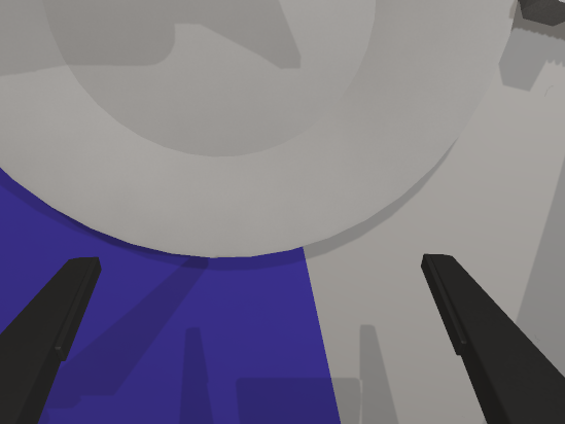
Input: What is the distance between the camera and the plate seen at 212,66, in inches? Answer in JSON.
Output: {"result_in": 7.5}
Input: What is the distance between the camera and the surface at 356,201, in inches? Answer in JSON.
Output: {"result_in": 8.4}
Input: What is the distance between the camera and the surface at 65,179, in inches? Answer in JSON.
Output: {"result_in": 8.1}
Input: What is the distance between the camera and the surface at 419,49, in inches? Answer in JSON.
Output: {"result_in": 7.1}
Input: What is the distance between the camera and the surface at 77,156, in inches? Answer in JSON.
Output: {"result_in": 8.0}
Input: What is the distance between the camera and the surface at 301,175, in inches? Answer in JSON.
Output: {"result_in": 8.3}
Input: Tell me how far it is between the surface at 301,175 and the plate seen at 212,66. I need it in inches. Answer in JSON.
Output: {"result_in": 2.3}
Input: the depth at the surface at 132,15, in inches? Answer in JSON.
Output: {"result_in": 7.0}
